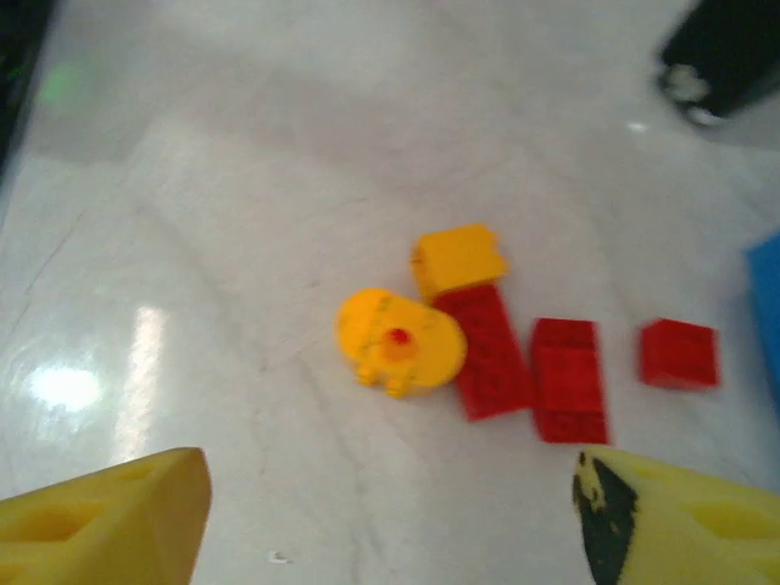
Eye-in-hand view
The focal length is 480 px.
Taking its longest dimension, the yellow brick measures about 0.046 m.
